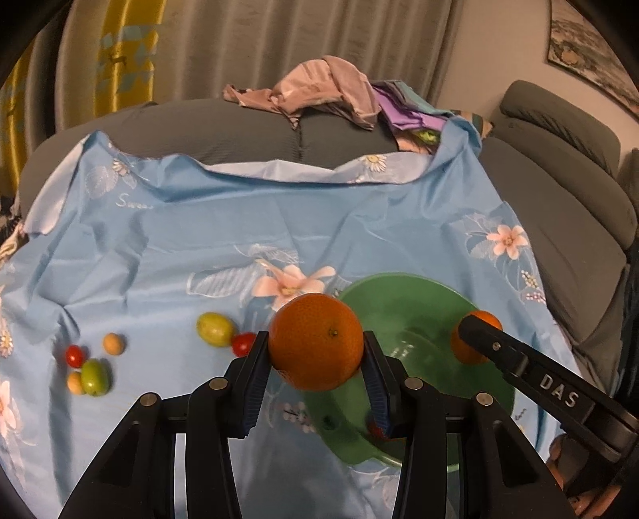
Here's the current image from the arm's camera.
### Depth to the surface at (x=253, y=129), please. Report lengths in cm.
45.5

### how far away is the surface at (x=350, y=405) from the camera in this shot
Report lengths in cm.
21.2

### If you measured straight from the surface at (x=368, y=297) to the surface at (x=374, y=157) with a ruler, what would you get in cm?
39.4

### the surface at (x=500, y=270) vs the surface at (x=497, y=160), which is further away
surface at (x=497, y=160)

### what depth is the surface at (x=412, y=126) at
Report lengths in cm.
50.6

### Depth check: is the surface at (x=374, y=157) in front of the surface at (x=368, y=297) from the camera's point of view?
no

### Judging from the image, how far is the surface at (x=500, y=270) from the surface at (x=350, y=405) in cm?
48.0

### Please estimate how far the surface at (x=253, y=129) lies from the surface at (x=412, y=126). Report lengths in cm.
38.5

